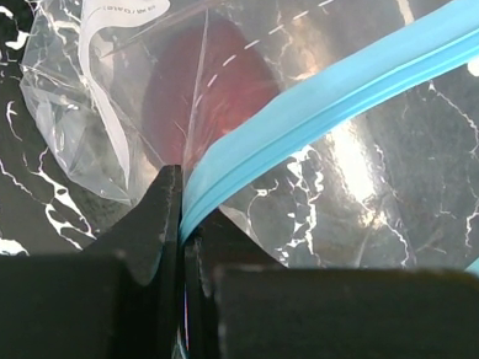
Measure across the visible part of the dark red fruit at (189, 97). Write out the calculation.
Actual span ≈ 8.5 cm
Edge pixels: (144, 138), (247, 45)
Span in pixels = √((247 - 144)² + (138 - 45)²) = 139 px
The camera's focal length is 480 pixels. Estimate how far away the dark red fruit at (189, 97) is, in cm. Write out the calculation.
Distance = focal length × actual span / span in pixels = 480 × 8.5 / 139 = 29.4 cm
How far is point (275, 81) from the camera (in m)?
0.294
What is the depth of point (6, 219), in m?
0.345
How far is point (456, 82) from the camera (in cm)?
29.7
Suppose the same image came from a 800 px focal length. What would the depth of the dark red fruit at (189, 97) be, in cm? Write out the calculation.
Distance = focal length × actual span / span in pixels = 800 × 8.5 / 139 = 48.9 cm
